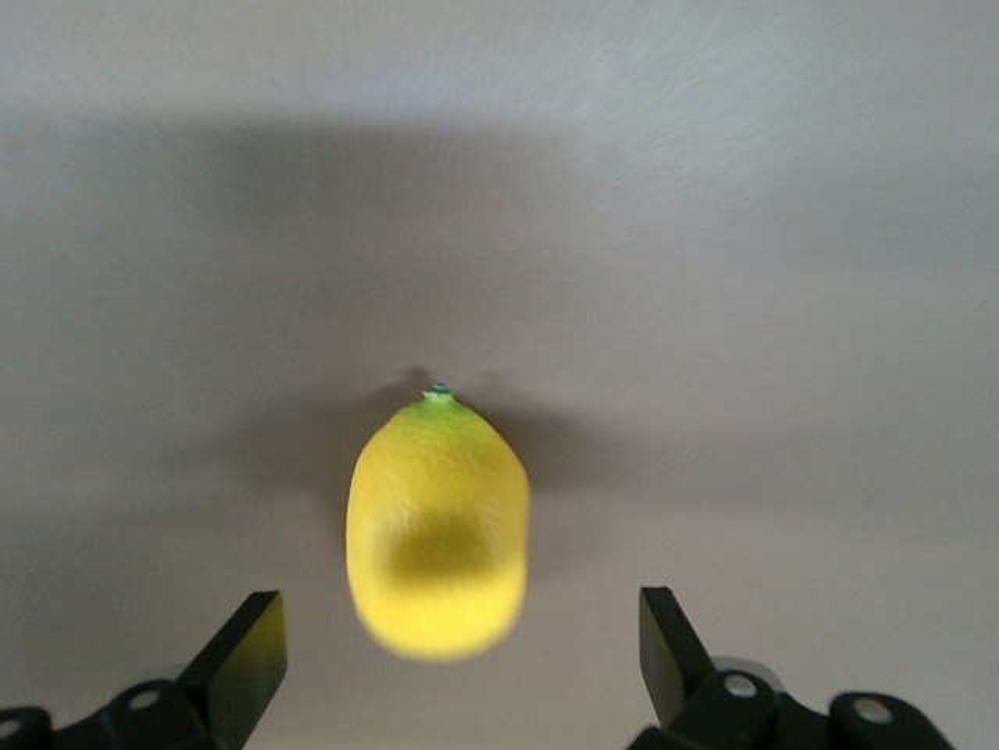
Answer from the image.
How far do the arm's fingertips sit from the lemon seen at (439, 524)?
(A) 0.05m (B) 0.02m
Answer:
B
